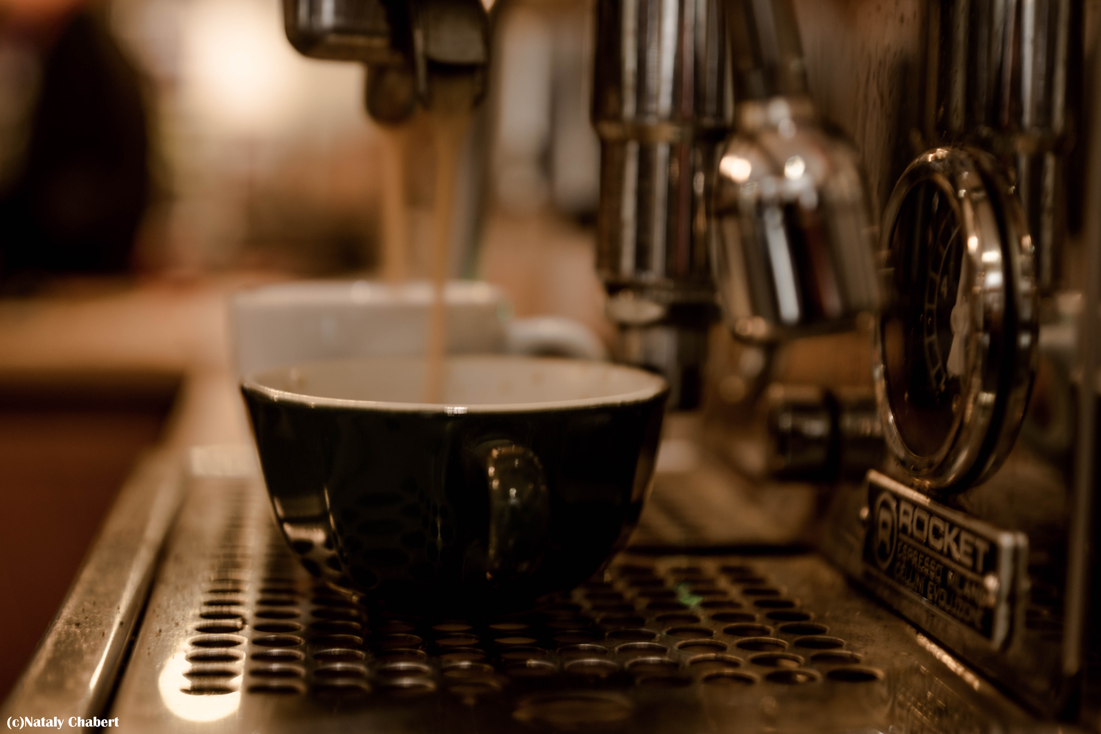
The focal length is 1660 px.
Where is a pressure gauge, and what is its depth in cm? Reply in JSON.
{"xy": [952, 319], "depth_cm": 34.1}
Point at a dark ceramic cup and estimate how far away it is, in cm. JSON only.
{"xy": [456, 474], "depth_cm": 34.7}
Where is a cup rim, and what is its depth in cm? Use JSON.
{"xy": [459, 407], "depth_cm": 34.5}
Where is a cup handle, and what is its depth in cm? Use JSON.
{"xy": [515, 511], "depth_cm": 33.5}
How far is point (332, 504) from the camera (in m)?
0.356
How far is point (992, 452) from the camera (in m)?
0.334
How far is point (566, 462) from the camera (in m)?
0.352
